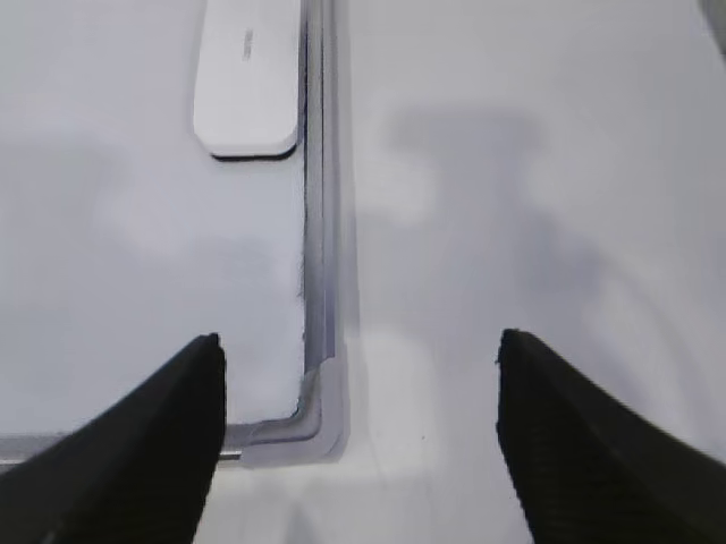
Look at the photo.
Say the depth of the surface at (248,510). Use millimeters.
Looks like 273 mm.
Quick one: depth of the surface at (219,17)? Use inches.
The camera is 14.1 in from the surface at (219,17).
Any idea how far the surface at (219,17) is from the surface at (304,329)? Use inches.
Best guess: 8.2 in.
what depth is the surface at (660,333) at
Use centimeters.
About 31.1 cm.
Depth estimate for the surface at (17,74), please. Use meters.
Close to 0.389 m.
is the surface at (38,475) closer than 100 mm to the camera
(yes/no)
Yes.
